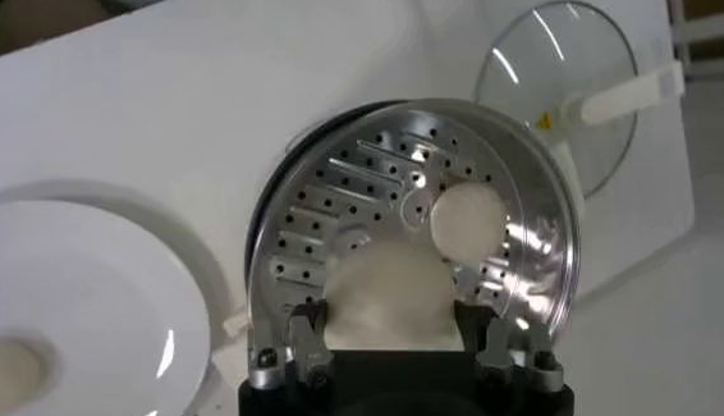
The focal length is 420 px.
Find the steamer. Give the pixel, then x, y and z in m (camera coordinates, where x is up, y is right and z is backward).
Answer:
(343, 204), at (0.003, -0.017, -0.384)

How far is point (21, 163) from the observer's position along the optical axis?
0.430 meters

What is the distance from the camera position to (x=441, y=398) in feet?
0.434

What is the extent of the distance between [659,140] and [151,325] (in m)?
0.797

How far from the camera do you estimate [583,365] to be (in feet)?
1.894

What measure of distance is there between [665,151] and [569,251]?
45.1cm

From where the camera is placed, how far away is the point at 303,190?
0.372m

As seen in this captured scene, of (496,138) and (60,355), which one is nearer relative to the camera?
(496,138)

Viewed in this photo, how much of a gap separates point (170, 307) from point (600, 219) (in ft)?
2.105

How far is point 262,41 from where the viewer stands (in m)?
0.475

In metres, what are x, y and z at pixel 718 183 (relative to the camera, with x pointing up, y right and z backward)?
(0.051, 0.752, -0.858)

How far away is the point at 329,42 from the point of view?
49.5 cm

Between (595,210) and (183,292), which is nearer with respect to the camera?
(183,292)

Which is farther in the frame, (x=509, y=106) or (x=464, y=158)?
(x=509, y=106)

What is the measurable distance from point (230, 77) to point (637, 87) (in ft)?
1.670

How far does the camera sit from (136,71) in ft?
1.461

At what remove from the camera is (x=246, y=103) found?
48.2cm

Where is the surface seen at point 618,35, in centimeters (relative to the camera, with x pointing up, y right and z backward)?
(25.6, 38.0, -60.9)
